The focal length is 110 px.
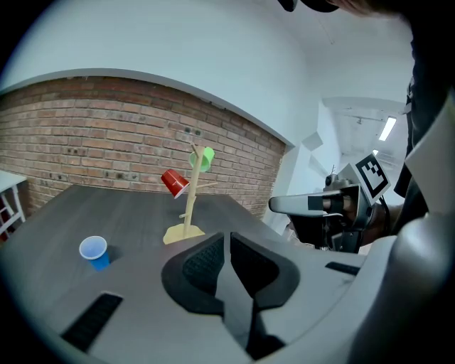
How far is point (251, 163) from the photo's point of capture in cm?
103.8

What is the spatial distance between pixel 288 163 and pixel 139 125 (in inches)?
58.63

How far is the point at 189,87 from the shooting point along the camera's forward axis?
1.591 ft

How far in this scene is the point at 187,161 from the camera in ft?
2.375

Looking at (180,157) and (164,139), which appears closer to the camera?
(164,139)

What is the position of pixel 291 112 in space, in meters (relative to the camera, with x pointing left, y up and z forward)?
(-0.697, 0.719, 0.939)

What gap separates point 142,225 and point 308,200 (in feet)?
1.750

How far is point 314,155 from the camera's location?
1.500m

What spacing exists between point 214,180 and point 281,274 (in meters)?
0.846

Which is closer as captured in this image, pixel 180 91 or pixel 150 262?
pixel 150 262

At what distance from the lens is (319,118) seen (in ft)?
2.986

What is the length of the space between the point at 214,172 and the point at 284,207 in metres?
0.748

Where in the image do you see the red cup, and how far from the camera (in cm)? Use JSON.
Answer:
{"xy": [175, 183], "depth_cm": 30.2}

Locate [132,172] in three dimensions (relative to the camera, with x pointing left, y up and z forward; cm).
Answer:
(59.3, 4.4, 55.8)

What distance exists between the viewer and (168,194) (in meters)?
0.680

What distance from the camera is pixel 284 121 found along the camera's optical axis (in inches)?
35.77

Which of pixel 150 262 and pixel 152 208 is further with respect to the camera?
pixel 152 208

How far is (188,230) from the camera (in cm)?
36.1
